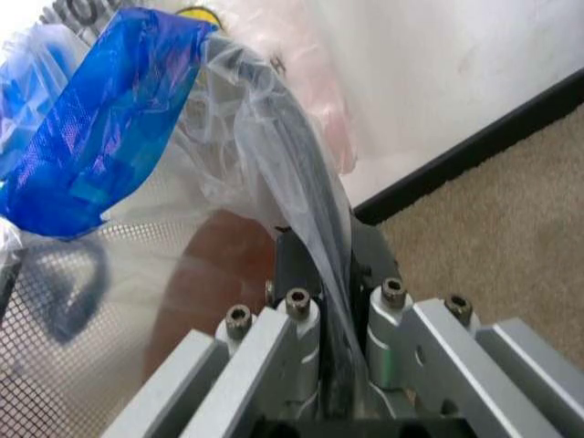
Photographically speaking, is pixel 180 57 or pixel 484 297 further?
pixel 484 297

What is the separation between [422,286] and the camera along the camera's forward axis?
0.474 m

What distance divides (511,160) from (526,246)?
135mm

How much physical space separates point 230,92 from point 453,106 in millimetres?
460

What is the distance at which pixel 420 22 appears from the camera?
1.325 feet

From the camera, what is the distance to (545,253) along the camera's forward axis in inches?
16.11

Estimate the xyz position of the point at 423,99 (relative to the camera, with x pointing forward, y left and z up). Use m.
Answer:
(0.461, -0.209, 0.141)

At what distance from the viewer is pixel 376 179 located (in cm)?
52.5

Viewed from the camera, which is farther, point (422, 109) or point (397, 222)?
point (397, 222)

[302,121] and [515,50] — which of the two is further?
[515,50]

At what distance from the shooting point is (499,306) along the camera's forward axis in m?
0.406

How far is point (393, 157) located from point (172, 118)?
43.3 cm

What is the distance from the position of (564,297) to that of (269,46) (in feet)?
1.417

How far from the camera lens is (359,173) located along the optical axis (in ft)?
1.690

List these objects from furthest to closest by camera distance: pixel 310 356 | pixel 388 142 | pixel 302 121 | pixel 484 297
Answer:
1. pixel 388 142
2. pixel 484 297
3. pixel 302 121
4. pixel 310 356

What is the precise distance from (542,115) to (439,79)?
0.668 ft

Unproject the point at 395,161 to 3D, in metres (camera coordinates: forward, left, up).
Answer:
(0.510, -0.182, 0.077)

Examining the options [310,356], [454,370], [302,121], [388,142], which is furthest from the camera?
[388,142]

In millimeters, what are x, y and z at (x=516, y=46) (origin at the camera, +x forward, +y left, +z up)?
(436, -335, 194)

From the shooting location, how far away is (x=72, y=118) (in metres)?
0.133

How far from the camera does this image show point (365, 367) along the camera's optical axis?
0.326 ft

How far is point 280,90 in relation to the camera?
0.116m

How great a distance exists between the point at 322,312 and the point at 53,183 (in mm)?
129
